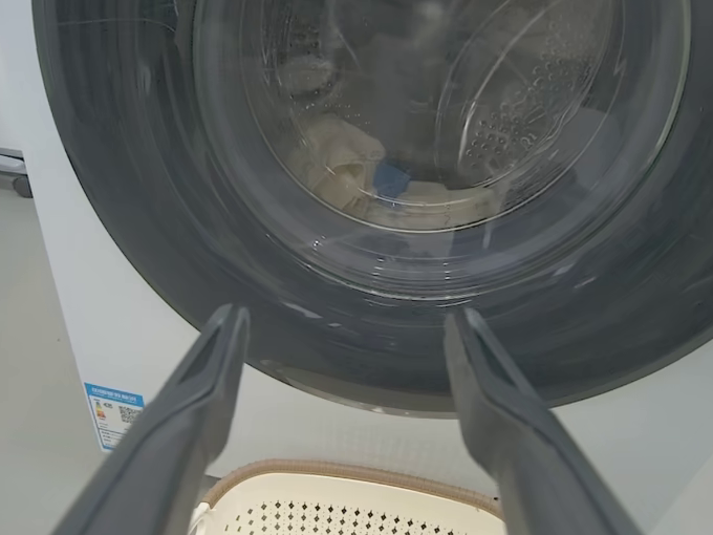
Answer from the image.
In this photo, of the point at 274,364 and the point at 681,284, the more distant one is the point at 274,364.
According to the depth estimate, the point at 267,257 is 39 cm from the camera.
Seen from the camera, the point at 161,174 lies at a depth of 35 cm.
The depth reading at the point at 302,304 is 39 cm.
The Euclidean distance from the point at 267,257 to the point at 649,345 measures 27 cm.
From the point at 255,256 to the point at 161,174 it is 9 cm.
